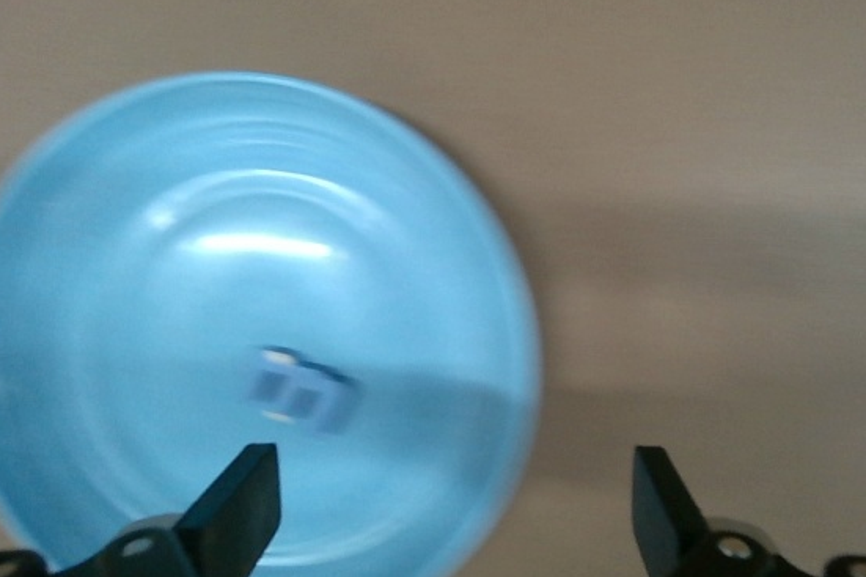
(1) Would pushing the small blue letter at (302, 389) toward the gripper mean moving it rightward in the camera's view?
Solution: Yes.
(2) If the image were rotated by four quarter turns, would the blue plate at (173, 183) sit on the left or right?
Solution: Left.
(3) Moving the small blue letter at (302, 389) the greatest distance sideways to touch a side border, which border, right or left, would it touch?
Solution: Right.
